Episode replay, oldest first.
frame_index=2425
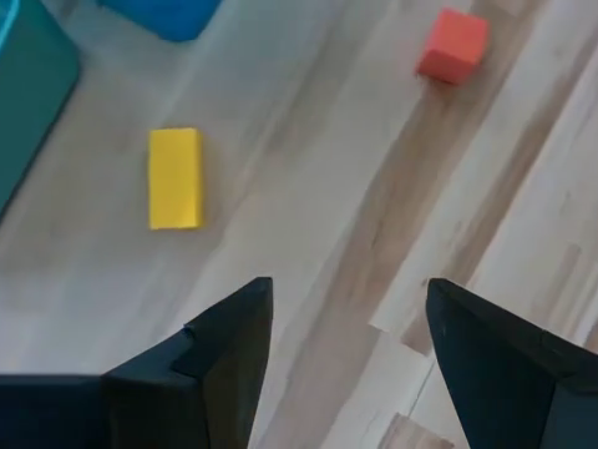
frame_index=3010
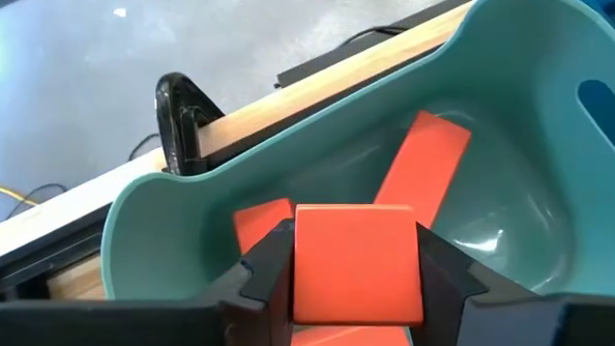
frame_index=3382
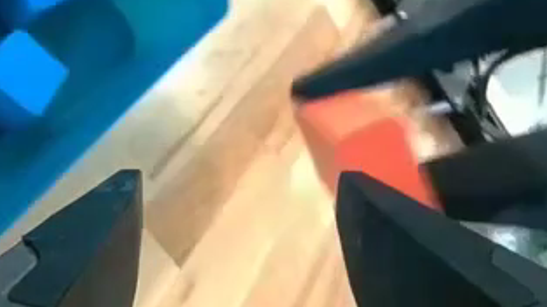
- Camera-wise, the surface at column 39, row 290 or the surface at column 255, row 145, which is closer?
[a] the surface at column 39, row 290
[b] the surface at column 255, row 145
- a
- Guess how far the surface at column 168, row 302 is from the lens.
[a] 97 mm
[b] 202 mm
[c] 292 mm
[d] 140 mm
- c
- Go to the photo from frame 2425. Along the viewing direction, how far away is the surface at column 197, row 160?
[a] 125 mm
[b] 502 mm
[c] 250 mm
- c
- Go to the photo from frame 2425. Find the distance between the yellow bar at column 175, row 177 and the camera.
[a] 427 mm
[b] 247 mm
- b
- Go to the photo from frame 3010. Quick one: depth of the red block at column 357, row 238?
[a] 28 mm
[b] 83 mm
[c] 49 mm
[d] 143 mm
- b
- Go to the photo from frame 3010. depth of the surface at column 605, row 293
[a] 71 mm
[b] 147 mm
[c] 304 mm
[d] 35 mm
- b
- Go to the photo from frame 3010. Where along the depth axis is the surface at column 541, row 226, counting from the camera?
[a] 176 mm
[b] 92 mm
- a
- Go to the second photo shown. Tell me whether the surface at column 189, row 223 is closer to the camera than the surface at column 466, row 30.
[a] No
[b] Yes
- a
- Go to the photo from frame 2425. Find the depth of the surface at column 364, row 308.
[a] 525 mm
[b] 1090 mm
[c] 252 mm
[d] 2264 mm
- c
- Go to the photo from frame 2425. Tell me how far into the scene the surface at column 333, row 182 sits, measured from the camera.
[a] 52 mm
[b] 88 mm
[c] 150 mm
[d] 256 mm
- d
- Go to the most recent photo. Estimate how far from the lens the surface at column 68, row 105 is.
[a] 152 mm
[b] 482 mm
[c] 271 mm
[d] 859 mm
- c
